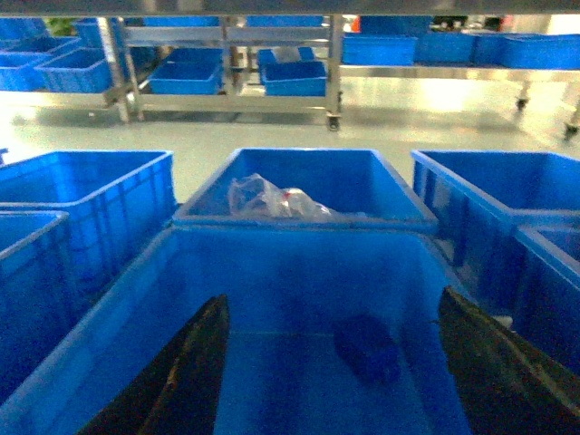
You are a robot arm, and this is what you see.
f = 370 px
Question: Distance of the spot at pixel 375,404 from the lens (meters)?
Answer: Around 0.402 meters.

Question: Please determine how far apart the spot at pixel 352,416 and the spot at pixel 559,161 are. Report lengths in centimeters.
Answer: It comes to 79.0 centimeters.

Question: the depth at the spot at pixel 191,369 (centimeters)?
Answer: 7.3 centimeters or so.

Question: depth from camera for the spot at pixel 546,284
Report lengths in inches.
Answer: Its depth is about 15.8 inches.

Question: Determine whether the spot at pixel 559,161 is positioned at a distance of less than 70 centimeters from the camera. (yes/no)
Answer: no

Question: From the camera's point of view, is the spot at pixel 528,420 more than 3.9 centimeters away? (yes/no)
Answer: yes

